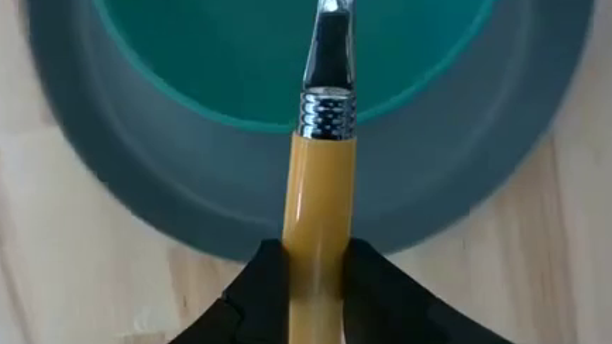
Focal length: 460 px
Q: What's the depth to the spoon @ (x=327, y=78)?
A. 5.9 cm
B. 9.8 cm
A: B. 9.8 cm
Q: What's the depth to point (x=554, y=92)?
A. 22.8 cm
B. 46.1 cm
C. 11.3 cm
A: A. 22.8 cm
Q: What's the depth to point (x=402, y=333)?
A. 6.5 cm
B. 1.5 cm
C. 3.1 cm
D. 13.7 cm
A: A. 6.5 cm
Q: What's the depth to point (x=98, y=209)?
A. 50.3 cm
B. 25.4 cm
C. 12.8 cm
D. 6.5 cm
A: B. 25.4 cm
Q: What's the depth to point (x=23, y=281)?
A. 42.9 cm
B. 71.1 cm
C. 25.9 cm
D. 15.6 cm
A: C. 25.9 cm
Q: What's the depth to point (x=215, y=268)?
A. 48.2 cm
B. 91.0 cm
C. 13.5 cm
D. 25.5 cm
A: D. 25.5 cm
